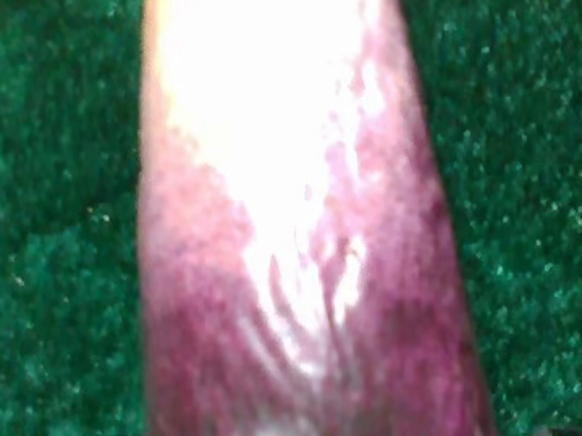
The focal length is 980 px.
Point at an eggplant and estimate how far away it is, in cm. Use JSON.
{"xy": [309, 349], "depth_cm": 9.1}
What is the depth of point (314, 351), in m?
0.091
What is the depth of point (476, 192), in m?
0.133
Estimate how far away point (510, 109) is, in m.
0.131
